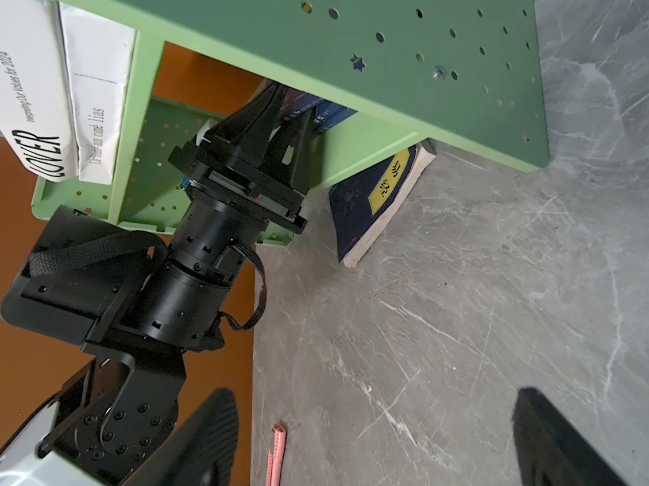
**How far must I push the gripper forward so the fingertips line up with the yellow title label at 395,170? No need to be exact. Use a full sentence.**
Measured along the approach axis, the fingertips are short of the yellow title label at 395,170 by 35 centimeters.

**which way to nudge the arm for the yellow title label at 395,170, left or right
Use a full sentence.**
Horizontally, the yellow title label at 395,170 is offset from the gripper to the right.

**how far is the book at 369,196 in front of gripper along the direction its pointing
No need to be exact. Use a full sentence.**
Measured along the approach axis, the fingertips are short of the book at 369,196 by 37 centimeters.

